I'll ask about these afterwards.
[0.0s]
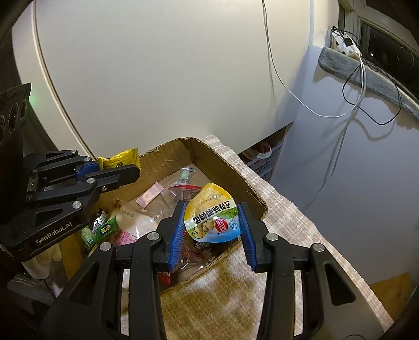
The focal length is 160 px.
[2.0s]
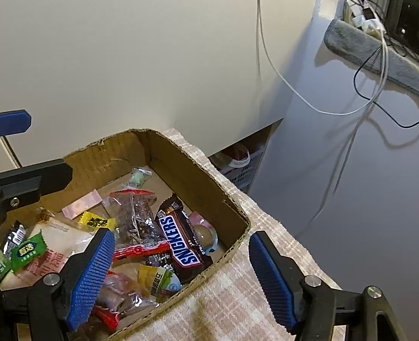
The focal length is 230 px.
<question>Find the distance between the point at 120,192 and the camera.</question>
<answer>About 9.4 in.</answer>
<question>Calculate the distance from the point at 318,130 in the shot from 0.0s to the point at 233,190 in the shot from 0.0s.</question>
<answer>About 18.9 in.</answer>
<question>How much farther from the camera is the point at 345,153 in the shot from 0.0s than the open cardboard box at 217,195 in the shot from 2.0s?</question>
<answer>7.9 in.</answer>
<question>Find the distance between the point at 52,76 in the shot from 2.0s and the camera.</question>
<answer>About 7.3 in.</answer>
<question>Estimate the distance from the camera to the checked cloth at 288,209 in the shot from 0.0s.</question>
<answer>About 8.3 in.</answer>
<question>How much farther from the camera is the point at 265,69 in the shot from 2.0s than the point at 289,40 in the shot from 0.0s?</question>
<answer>6.0 in.</answer>
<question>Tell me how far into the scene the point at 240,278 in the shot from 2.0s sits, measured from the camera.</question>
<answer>About 8.3 in.</answer>
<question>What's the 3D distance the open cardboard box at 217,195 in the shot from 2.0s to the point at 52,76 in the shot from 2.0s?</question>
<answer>About 8.1 in.</answer>
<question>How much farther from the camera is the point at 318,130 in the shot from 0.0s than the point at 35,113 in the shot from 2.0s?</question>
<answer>11.2 in.</answer>
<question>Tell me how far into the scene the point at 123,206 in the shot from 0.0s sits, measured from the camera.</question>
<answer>About 7.4 in.</answer>
